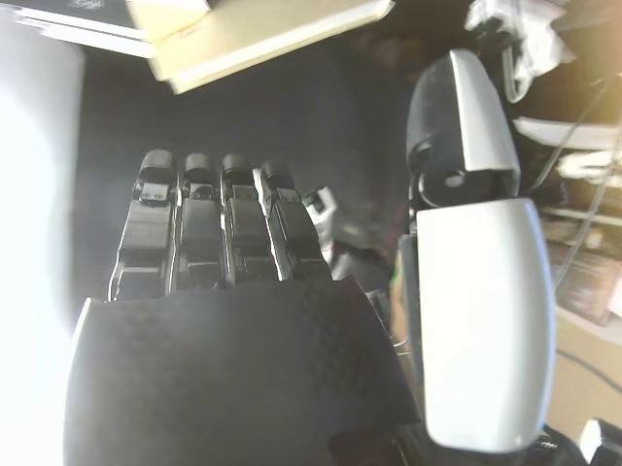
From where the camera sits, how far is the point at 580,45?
370mm
